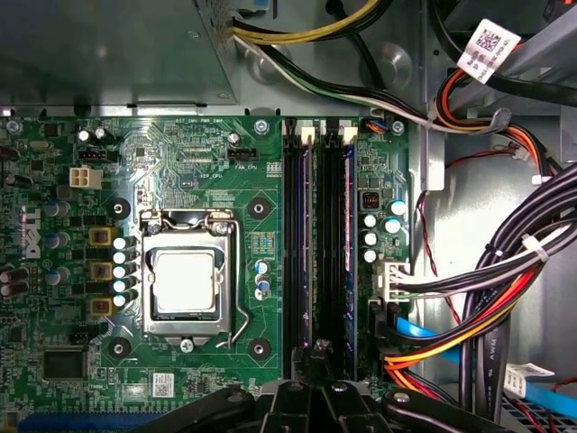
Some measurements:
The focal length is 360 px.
Q1. Estimate the true distance between the surface at (312, 335) and the bumpy green board seen at (179, 179). In cm, please. Reply in plain English.
A1. The direct distance between the surface at (312, 335) and the bumpy green board seen at (179, 179) works out to 10.7 centimeters.

Q2. Camera distance of the bumpy green board seen at (179, 179) in cm? Reply in plain English.
A2. Looking through the camera, the bumpy green board seen at (179, 179) is about 19.1 centimeters away.

Q3. Which one is closer up, the surface at (62, 59) or the surface at (261, 297)? Reply in plain English.
A3. Between the surface at (62, 59) and the surface at (261, 297), the lens is nearest to the surface at (62, 59).

Q4. Depth reading at the surface at (37, 142) in cm? Reply in plain English.
A4. The surface at (37, 142) appears at a camera distance of 18.8 centimeters.

Q5. closer one? the surface at (66, 45) / the surface at (221, 274)
Reply in plain English.
A5. Between the surface at (221, 274) and the surface at (66, 45), the nearer to the camera turns out to be the surface at (66, 45).

Q6. Tell me the distance from the viewpoint to the surface at (312, 335). In cm, please. Reply in plain English.
A6. The surface at (312, 335) has a depth from the camera of 18.4 centimeters.

